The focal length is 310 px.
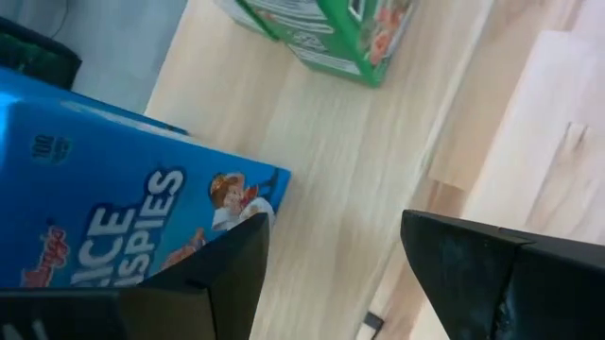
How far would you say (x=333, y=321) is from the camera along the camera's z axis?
0.485 ft

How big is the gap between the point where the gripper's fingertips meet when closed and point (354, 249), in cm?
4.5

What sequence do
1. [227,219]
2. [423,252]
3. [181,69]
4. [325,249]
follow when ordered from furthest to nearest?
[181,69] → [325,249] → [227,219] → [423,252]

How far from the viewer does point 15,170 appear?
6.3 centimetres

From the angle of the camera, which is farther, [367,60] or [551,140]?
[551,140]

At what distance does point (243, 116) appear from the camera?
19.2cm

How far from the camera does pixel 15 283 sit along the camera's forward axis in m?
0.07

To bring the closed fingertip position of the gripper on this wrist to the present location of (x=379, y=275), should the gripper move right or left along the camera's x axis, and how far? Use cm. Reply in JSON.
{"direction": "right", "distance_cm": 2.5}

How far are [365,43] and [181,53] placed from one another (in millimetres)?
159

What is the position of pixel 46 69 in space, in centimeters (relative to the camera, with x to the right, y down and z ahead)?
(-177.6, -71.4, 207.7)

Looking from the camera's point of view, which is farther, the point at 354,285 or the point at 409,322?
the point at 409,322

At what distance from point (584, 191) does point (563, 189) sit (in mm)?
12

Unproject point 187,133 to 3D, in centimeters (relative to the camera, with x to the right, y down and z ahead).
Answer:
(-8.2, -2.7, 21.1)

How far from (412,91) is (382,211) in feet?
0.20

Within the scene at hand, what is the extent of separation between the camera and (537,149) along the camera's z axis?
24.5cm

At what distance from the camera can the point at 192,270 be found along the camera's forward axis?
6.4 cm

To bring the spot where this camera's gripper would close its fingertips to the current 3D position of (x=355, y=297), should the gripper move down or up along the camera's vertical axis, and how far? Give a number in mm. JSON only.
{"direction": "down", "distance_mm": 40}

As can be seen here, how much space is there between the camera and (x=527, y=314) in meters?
0.05

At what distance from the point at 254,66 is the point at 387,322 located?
0.799ft

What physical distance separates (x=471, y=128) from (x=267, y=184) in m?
0.21

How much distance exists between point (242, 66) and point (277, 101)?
0.04 m

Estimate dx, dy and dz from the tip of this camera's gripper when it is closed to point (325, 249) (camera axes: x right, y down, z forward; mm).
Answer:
(0, 20, 45)

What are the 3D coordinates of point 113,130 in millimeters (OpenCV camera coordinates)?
(-49, -11, 78)

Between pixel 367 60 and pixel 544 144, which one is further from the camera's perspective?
pixel 544 144

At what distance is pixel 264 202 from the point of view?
149 mm

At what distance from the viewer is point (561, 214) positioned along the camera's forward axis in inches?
9.16

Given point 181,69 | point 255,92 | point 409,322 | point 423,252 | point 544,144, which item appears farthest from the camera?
point 409,322
